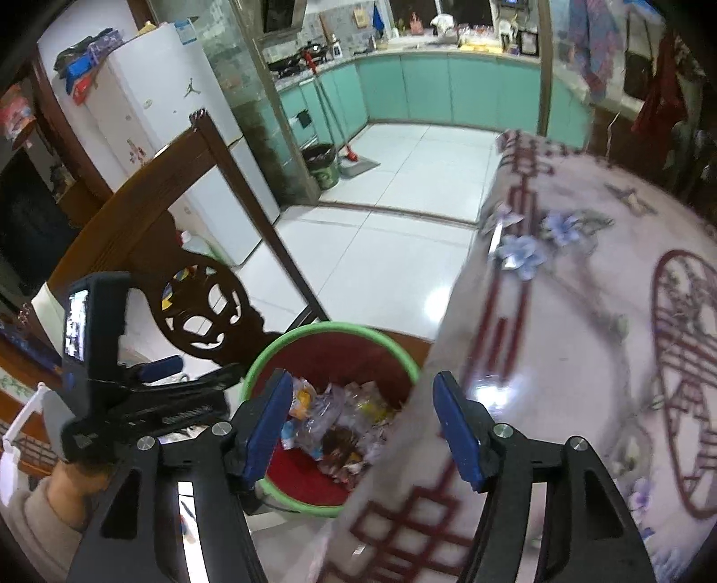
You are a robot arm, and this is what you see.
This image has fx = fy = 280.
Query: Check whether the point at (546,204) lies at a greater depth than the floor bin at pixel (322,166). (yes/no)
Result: No
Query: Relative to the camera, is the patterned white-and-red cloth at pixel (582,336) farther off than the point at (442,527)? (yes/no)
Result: Yes
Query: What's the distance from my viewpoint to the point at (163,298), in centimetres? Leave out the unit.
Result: 35.8
